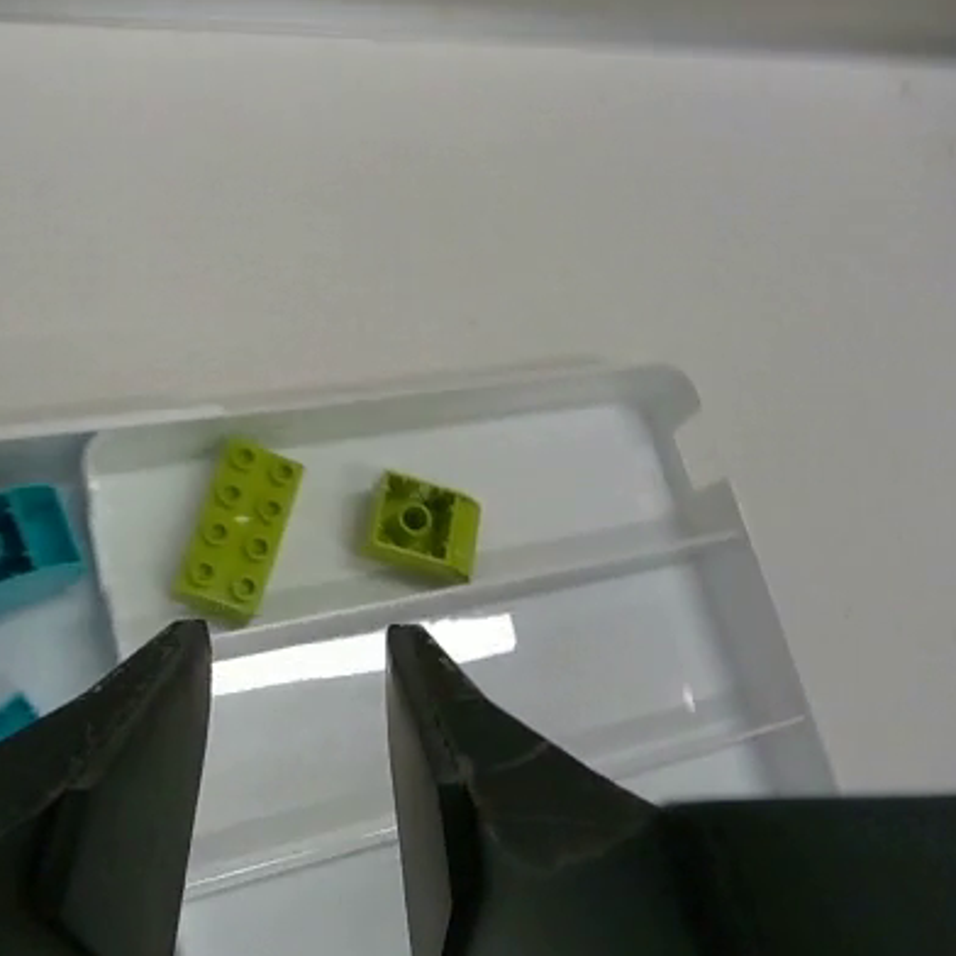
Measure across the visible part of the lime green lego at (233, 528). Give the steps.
Real span ≈ 3.0 cm
Edges: (199, 517), (278, 544)
Apparent span = √((278 - 199)² + (544 - 517)²) = 83 px
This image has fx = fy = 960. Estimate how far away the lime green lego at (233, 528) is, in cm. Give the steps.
Distance from the camera = focal length · real span / apparent span = 960 · 3.0 / 83 = 34.7 cm
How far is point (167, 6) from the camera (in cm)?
43.6
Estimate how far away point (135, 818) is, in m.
0.10
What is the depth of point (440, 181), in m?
0.45
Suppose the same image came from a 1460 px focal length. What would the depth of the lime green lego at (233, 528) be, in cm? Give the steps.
Distance from the camera = focal length · real span / apparent span = 1460 · 3.0 / 83 = 52.8 cm
